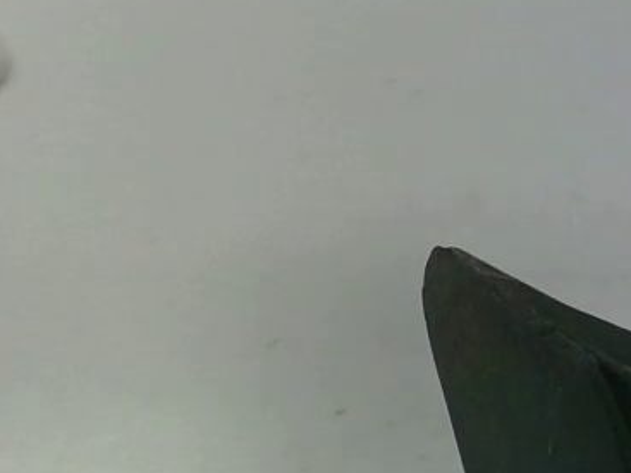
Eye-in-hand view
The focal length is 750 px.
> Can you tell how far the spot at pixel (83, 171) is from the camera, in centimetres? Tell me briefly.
Measured from the camera, the spot at pixel (83, 171) is 41.7 cm away.
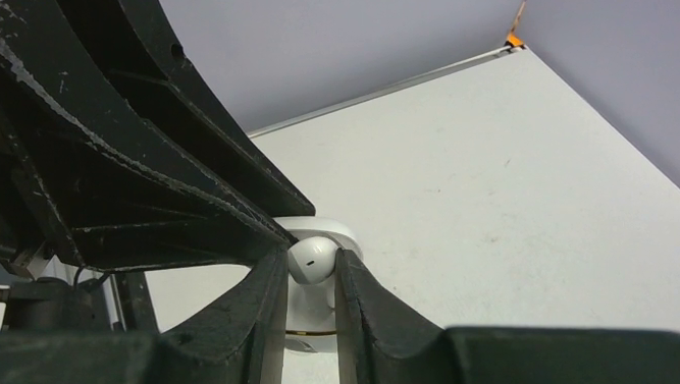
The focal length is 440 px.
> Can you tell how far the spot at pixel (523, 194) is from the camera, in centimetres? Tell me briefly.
Measured from the camera, the spot at pixel (523, 194) is 61.3 cm away.
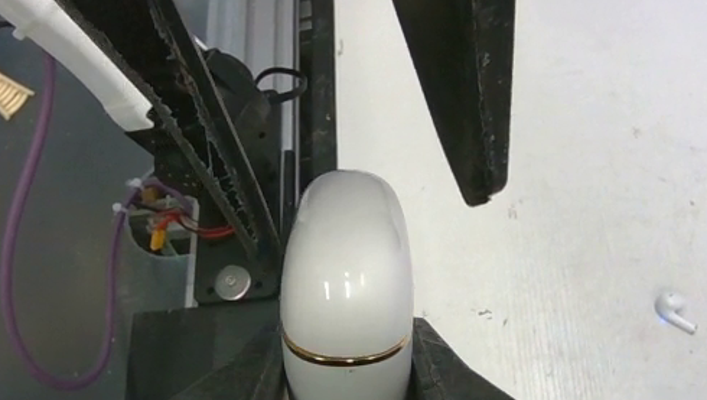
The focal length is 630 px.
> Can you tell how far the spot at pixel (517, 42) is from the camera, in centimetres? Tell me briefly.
Measured from the camera, the spot at pixel (517, 42) is 56.5 cm away.
